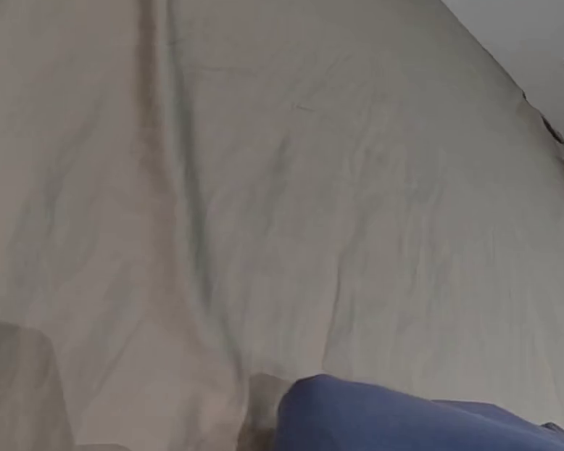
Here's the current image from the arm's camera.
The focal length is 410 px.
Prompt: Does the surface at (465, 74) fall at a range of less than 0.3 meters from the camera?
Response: No.

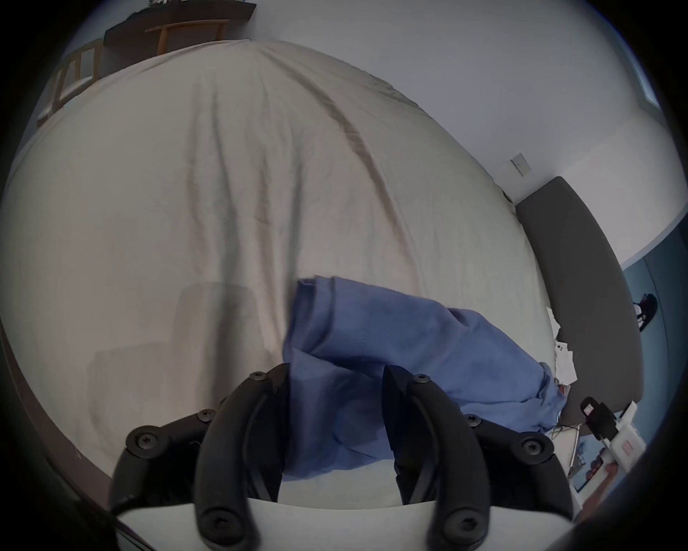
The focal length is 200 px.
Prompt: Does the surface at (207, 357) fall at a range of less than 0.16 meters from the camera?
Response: Yes.

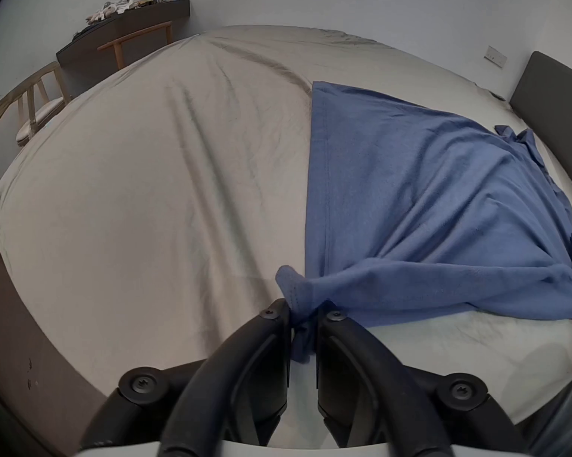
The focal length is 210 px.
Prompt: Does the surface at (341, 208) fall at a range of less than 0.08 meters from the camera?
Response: No.

